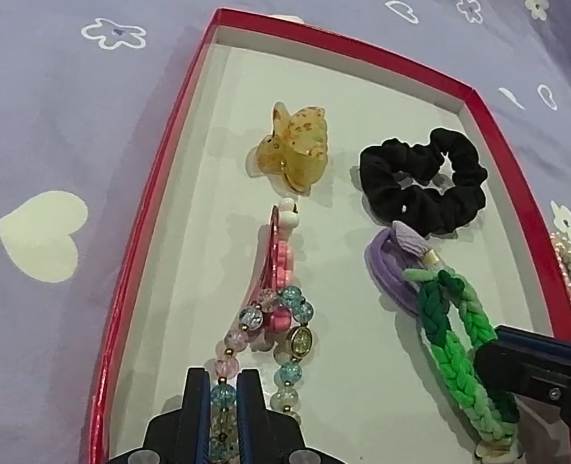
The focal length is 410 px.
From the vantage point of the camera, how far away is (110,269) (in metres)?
0.138

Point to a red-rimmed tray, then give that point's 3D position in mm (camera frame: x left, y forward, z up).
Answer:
(174, 135), at (47, 171, 43)

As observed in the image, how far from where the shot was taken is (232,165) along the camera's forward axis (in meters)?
0.197

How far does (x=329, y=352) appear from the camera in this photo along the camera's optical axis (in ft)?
0.499

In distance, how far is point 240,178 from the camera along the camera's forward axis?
0.633 ft

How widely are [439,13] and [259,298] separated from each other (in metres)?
0.420

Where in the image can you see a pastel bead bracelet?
(280, 327)

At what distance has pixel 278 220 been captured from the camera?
0.164 m

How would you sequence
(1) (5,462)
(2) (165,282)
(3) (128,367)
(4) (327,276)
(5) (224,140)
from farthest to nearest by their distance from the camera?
(5) (224,140)
(4) (327,276)
(2) (165,282)
(3) (128,367)
(1) (5,462)

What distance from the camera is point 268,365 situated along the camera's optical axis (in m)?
0.139

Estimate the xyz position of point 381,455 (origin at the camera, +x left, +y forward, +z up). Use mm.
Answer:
(-39, 133, -81)

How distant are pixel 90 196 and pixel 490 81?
1.292 feet

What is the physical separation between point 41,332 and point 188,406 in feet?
0.205

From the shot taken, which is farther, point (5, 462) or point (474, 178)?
point (474, 178)

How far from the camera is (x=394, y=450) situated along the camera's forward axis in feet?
0.445

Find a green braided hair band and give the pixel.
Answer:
(458, 353)

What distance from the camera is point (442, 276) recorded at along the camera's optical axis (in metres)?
0.164

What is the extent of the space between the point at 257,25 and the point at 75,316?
23.3cm

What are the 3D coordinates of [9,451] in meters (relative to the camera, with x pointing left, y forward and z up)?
(0.081, 0.088, -0.065)

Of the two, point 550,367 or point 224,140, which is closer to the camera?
point 550,367
